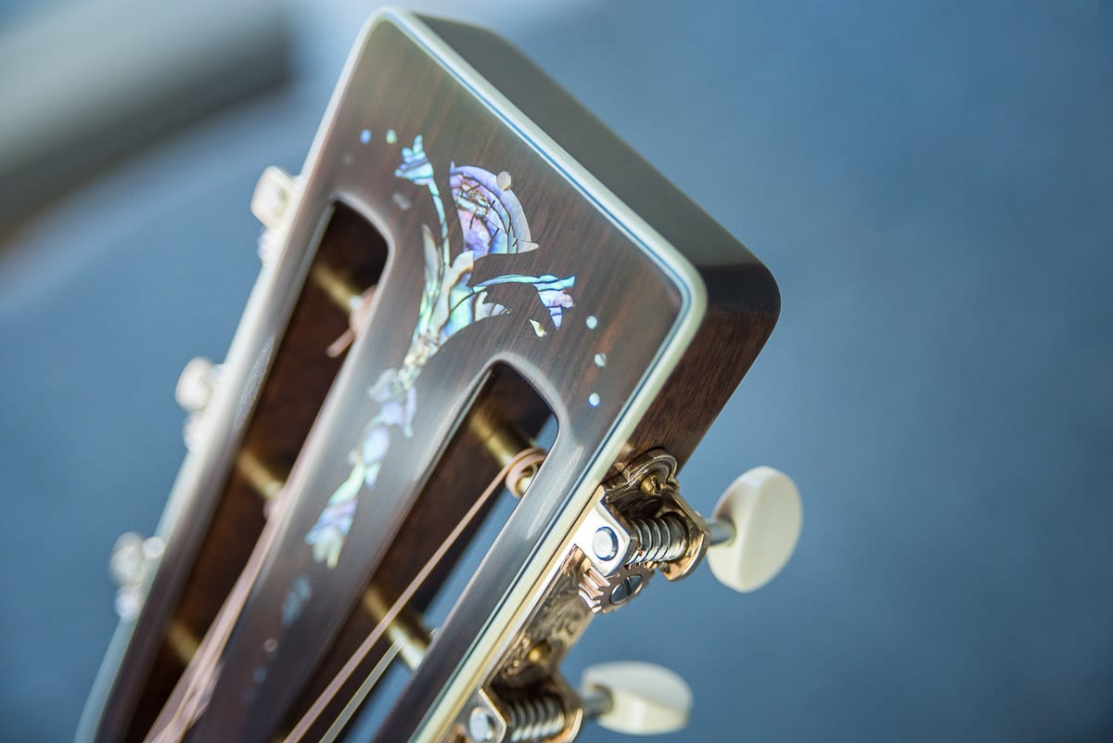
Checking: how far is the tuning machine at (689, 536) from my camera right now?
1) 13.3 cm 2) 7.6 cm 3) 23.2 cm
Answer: 3
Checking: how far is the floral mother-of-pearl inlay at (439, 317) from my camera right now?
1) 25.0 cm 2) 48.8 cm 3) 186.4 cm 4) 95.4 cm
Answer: 1
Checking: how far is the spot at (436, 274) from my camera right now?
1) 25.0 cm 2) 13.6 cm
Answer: 1
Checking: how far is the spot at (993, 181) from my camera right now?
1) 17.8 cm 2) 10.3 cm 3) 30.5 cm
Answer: 3
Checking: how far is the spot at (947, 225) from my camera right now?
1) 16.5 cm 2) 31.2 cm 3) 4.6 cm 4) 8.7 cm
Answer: 2
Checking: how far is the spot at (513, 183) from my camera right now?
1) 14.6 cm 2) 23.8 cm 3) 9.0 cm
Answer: 2
